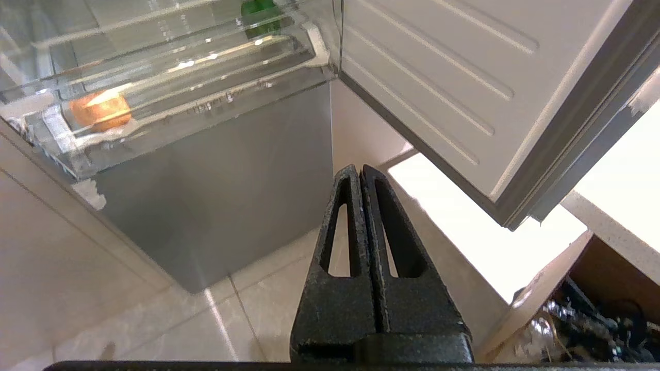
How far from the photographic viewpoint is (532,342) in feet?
3.52

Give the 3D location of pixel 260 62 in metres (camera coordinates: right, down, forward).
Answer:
(-0.108, -0.184, 0.507)

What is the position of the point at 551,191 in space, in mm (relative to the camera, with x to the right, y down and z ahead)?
(262, 11, 395)

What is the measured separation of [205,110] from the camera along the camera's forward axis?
0.51 metres

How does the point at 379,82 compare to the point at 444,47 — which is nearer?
the point at 444,47

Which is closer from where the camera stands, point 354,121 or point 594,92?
point 594,92

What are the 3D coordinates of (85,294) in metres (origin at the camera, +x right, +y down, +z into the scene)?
(-0.760, 0.346, 1.021)

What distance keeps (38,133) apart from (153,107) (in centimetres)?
13.3

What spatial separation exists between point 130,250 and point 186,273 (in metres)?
0.18

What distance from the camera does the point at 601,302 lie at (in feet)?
3.46

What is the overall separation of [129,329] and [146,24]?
3.419 feet

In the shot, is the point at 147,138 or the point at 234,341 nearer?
the point at 147,138

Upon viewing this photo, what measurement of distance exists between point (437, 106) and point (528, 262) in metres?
1.06

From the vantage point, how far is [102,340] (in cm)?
114.7

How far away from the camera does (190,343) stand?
1.13m

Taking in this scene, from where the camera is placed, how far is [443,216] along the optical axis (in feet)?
4.42

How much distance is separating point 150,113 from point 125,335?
104.0cm

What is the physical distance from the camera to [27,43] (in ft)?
1.77

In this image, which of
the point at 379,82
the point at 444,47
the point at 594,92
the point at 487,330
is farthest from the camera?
the point at 487,330

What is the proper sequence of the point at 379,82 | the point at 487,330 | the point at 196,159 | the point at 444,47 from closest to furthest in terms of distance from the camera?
1. the point at 444,47
2. the point at 379,82
3. the point at 196,159
4. the point at 487,330

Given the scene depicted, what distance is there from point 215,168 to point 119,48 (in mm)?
318

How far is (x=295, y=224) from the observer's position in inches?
48.10

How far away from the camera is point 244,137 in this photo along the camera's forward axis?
31.87 inches
